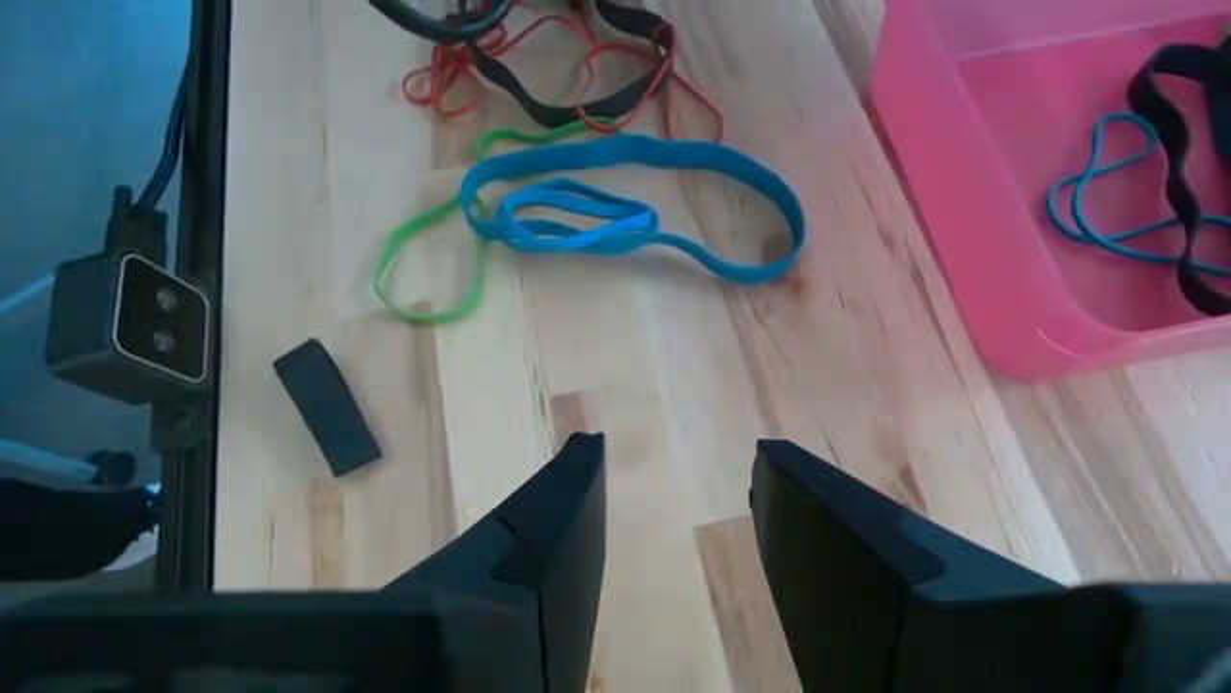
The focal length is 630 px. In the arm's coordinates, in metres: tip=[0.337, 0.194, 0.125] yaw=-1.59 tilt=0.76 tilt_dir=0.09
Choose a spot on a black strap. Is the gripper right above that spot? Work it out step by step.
Black strap: at (1199, 64)
Where the gripper would land: (692, 538)
Gap right in the image ≈ 0.250 m
Gap up in the image ≈ 0.217 m
Image right, in the arm's axes = (cos(yaw), sin(yaw)) = (cos(-1.59), sin(-1.59)) = (-0.019, -1.000)
Image up, in the arm's axes = (-sin(yaw), cos(yaw)) = (1.000, -0.019)
Move = gap right · image right + gap up · image up = 0.250 · (-0.019, -1.000) + 0.217 · (1.000, -0.019) = (0.212, -0.254) m
Goal = tip + move = (0.337, 0.194) + (0.212, -0.254) = (0.549, -0.060) m
Distance to move = √(0.212² + (-0.254)²) = 0.331 m
Lined up (within 0.02 m)? 0.331 ≥ 0.02, so no
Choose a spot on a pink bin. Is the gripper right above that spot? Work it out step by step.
Pink bin: at (1003, 74)
Where the gripper would land: (692, 538)
Gap right in the image ≈ 0.163 m
Gap up in the image ≈ 0.222 m
Image right, in the arm's axes = (cos(yaw), sin(yaw)) = (cos(-1.59), sin(-1.59)) = (-0.019, -1.000)
Image up, in the arm's axes = (-sin(yaw), cos(yaw)) = (1.000, -0.019)
Move = gap right · image right + gap up · image up = 0.163 · (-0.019, -1.000) + 0.222 · (1.000, -0.019) = (0.219, -0.167) m
Goal = tip + move = (0.337, 0.194) + (0.219, -0.167) = (0.556, 0.027) m
Distance to move = √(0.219² + (-0.167)²) = 0.275 m
Lined up (within 0.02 m)? 0.275 ≥ 0.02, so no
